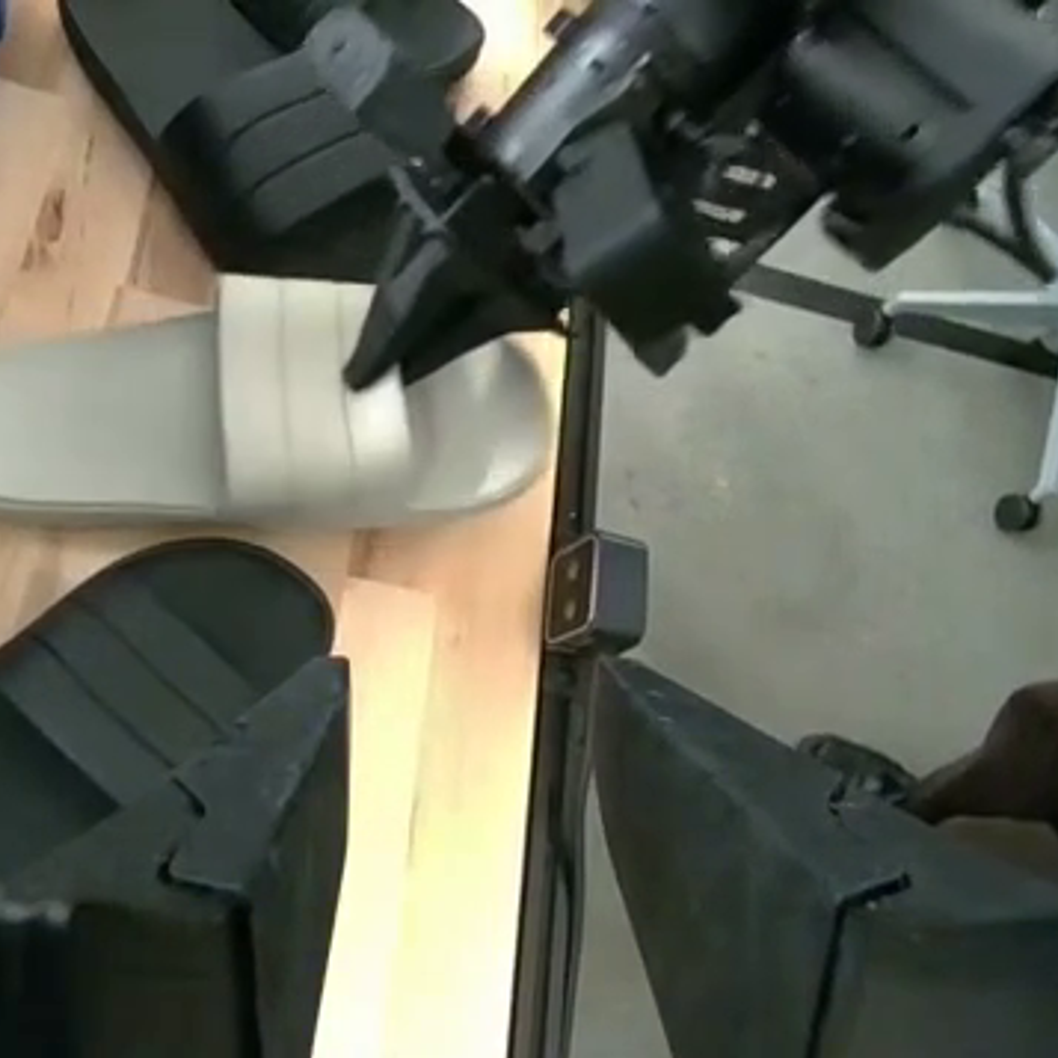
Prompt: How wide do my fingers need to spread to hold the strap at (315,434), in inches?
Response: 2.8in

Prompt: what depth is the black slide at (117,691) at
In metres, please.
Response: 0.338m

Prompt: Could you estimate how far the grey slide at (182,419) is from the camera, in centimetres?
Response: 41.3cm

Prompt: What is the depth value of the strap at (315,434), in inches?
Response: 14.8in

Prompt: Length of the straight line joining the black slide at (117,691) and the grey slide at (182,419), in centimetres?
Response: 13.0cm

